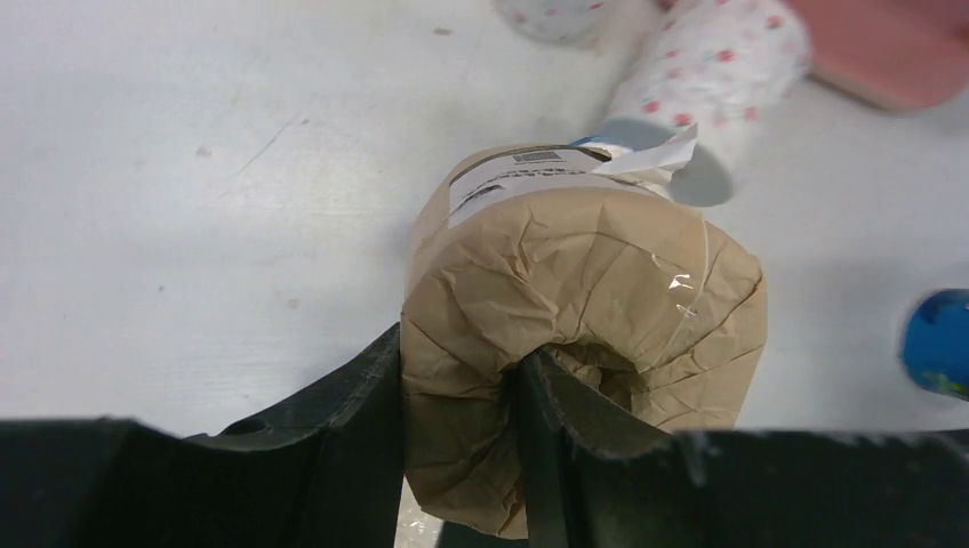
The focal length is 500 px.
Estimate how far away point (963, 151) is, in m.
0.513
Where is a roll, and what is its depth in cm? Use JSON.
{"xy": [563, 263], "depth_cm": 12.1}
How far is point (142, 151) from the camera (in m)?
0.330
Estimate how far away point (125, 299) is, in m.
0.333
